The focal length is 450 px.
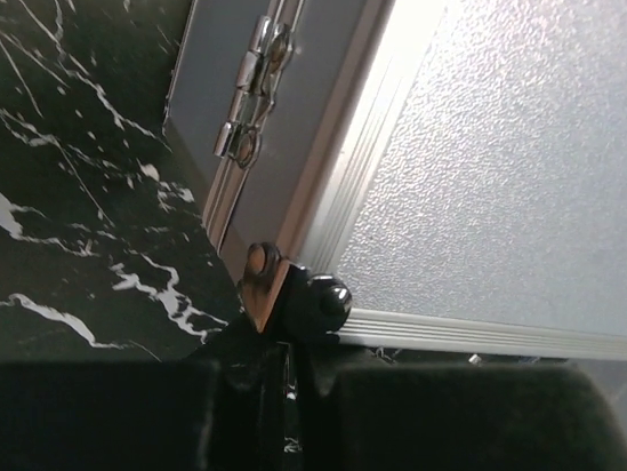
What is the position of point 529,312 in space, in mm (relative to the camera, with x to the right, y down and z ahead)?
(59, 21, 125)

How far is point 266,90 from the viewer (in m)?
0.10

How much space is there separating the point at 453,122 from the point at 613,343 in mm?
110

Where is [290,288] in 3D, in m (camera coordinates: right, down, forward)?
(-0.005, 0.010, 0.088)

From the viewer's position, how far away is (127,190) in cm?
21.3

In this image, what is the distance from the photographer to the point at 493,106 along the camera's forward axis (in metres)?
0.09

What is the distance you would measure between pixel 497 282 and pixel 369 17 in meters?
0.07

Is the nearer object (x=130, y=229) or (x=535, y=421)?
(x=535, y=421)

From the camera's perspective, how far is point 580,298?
133mm

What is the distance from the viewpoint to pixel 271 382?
2.96 inches

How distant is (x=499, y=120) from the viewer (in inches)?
3.76

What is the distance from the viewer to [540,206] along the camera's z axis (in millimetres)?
111

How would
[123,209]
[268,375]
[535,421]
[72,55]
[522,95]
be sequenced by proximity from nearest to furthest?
1. [535,421]
2. [268,375]
3. [522,95]
4. [72,55]
5. [123,209]

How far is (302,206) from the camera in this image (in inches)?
3.42

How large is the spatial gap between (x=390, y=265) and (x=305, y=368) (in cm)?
3.2

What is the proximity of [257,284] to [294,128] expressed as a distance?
3.3 cm

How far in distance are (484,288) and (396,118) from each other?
53 millimetres

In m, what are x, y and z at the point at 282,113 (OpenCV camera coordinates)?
(-0.007, -0.026, 0.097)

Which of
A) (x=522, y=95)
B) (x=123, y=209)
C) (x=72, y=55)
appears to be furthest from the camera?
(x=123, y=209)

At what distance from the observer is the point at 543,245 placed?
117 millimetres

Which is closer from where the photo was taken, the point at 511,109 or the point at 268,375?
the point at 268,375

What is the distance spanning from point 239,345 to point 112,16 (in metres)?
0.16

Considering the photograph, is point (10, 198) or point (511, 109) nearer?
point (511, 109)
